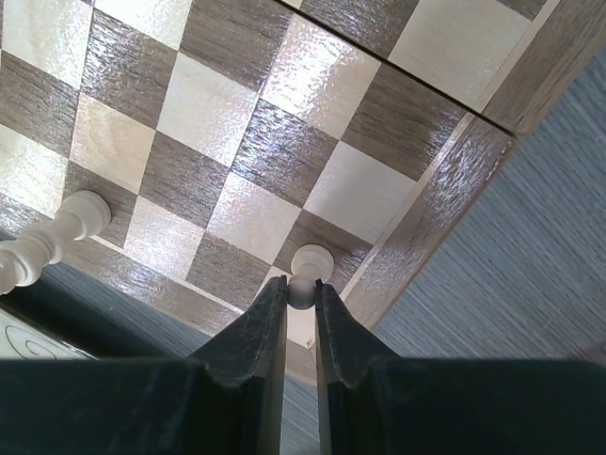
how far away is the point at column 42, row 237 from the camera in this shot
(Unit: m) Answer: It's 0.145 m away.
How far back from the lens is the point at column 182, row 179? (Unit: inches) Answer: 6.4 in from the camera.
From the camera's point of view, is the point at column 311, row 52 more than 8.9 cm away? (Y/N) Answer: Y
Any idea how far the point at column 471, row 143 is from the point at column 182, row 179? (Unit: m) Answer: Straight line: 0.105 m.
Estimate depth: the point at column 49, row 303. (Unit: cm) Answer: It's roughly 24.6 cm from the lens.
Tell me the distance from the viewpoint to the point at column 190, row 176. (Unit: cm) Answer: Roughly 16.1 cm from the viewpoint.
